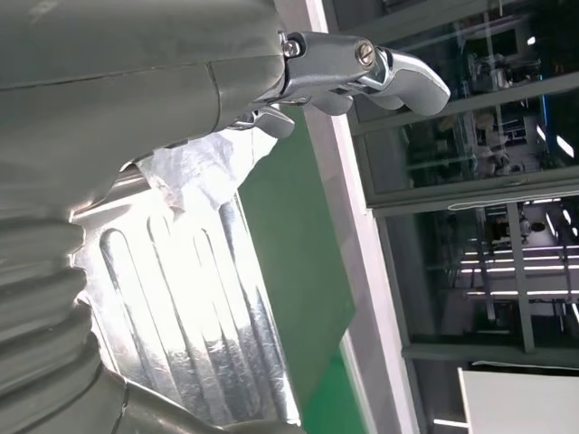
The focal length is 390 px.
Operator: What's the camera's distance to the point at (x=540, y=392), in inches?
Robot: Close to 114.1 in.
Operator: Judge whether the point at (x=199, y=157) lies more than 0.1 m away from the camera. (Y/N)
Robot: Y
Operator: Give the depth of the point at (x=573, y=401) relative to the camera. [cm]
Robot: That's 280.8 cm.
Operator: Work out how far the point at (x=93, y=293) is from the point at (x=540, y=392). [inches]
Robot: It comes to 139.9 in.
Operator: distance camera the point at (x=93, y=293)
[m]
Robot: It's roughly 0.247 m from the lens.
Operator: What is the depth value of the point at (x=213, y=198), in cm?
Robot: I'd say 24.8 cm.
